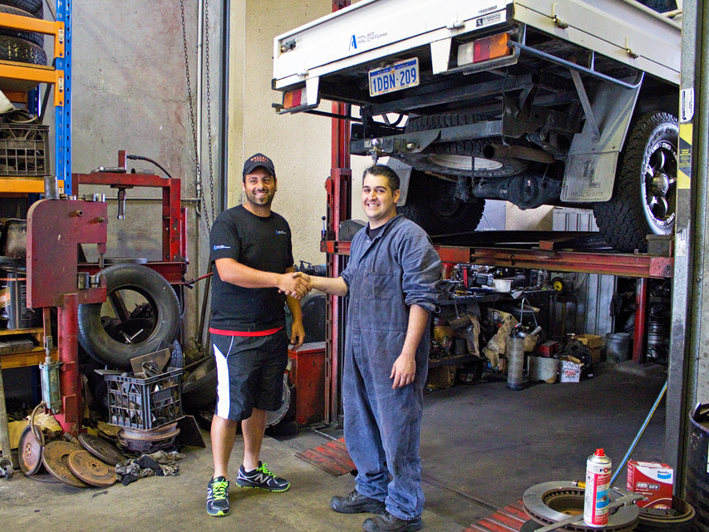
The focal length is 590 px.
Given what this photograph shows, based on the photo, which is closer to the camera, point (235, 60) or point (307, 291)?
point (307, 291)

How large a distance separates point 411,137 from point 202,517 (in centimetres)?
254

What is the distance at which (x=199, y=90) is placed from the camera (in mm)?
6258

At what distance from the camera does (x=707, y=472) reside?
193cm

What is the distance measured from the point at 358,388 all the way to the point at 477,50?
5.74 ft

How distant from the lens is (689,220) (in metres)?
2.39

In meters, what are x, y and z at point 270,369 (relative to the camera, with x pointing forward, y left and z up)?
(3.24, 0.46, -0.57)

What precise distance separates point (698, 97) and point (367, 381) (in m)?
1.88

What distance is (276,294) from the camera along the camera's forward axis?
3245 millimetres

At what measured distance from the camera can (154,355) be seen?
3988mm

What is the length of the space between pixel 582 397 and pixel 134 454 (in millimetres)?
4423

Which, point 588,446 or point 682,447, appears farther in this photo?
point 588,446

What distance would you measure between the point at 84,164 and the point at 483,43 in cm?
418

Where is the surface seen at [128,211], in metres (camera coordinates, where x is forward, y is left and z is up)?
(5.78, 2.23, 0.54)

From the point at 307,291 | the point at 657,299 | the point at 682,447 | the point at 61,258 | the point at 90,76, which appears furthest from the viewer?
the point at 657,299

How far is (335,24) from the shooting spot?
3475 millimetres

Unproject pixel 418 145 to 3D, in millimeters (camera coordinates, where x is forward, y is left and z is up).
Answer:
(3782, -407, 764)

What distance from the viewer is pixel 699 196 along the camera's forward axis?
2.39m

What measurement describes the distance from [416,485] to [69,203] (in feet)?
8.62

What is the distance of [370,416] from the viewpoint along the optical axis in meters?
3.03

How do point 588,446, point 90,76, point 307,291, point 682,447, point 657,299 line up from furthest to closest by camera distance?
point 657,299 > point 90,76 > point 588,446 > point 307,291 > point 682,447

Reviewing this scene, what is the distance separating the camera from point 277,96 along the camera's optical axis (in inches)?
253

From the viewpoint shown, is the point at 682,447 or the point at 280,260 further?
the point at 280,260
